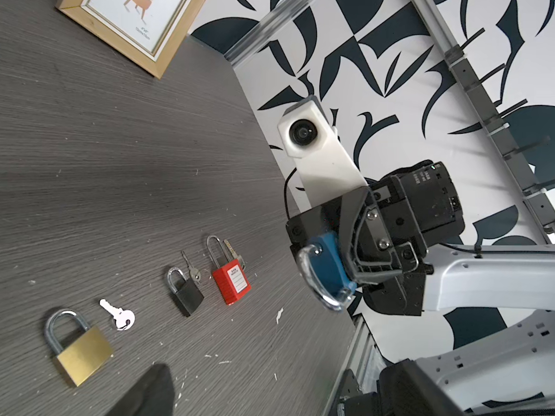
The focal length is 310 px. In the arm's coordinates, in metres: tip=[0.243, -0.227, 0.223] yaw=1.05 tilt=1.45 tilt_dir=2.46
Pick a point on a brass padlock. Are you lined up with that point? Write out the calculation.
Brass padlock: pixel (78, 351)
Spot straight below the gripper: below the image
Error right in the image ≈ 0.008 m
Error up in the image ≈ 0.080 m
Image right, in the arm's axes = (cos(yaw), sin(yaw)) = (cos(1.05), sin(1.05)) = (0.498, 0.867)
Image up, in the arm's axes = (-sin(yaw), cos(yaw)) = (-0.867, 0.498)
Move = error right × image right + error up × image up = 0.008 × (0.498, 0.867) + 0.080 × (-0.867, 0.498) = (-0.065, 0.047) m
Goal = tip + move = (0.243, -0.227) + (-0.065, 0.047) = (0.178, -0.180) m
Distance to move = √((-0.065)² + 0.047²) = 0.080 m
Lined up (within 0.02 m)? 0.080 ≥ 0.02, so no
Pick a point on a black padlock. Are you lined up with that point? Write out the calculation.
Black padlock: pixel (185, 293)
Spot straight below the gripper: below the image
Error right in the image ≈ 0.083 m
Error up in the image ≈ 0.172 m
Image right, in the arm's axes = (cos(yaw), sin(yaw)) = (cos(1.05), sin(1.05)) = (0.498, 0.867)
Image up, in the arm's axes = (-sin(yaw), cos(yaw)) = (-0.867, 0.498)
Move = error right × image right + error up × image up = 0.083 × (0.498, 0.867) + 0.172 × (-0.867, 0.498) = (-0.108, 0.158) m
Goal = tip + move = (0.243, -0.227) + (-0.108, 0.158) = (0.135, -0.069) m
Distance to move = √((-0.108)² + 0.158²) = 0.191 m
Lined up (within 0.02 m)? 0.191 ≥ 0.02, so no
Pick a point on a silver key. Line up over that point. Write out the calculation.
Silver key: pixel (117, 315)
Spot straight below the gripper: below the image
Error right in the image ≈ 0.027 m
Error up in the image ≈ 0.120 m
Image right, in the arm's axes = (cos(yaw), sin(yaw)) = (cos(1.05), sin(1.05)) = (0.498, 0.867)
Image up, in the arm's axes = (-sin(yaw), cos(yaw)) = (-0.867, 0.498)
Move = error right × image right + error up × image up = 0.027 × (0.498, 0.867) + 0.120 × (-0.867, 0.498) = (-0.091, 0.083) m
Goal = tip + move = (0.243, -0.227) + (-0.091, 0.083) = (0.152, -0.144) m
Distance to move = √((-0.091)² + 0.083²) = 0.123 m
Lined up already (within 0.02 m)? 0.123 ≥ 0.02, so no
